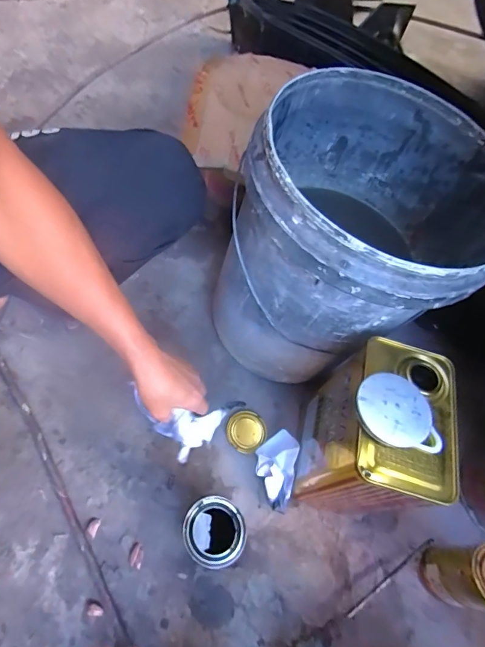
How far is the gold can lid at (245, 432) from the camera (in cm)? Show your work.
Edge pixels: (246, 409), (246, 454)
Physical size ≈ 7.3 cm
Size in pixels = 454 - 409 = 45 px
Focal length ≈ 390 px
Depth = focal length × physical size / size in pixels = 390 × 7.3 / 45 = 63.3 cm
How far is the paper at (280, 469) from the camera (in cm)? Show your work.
Edge pixels: (285, 429), (271, 506)
Physical size ≈ 11.8 cm
Size in pixels = √((285 - 271)² + (506 - 429)²) = 78 px
Depth = focal length × physical size / size in pixels = 390 × 11.8 / 78 = 59.0 cm
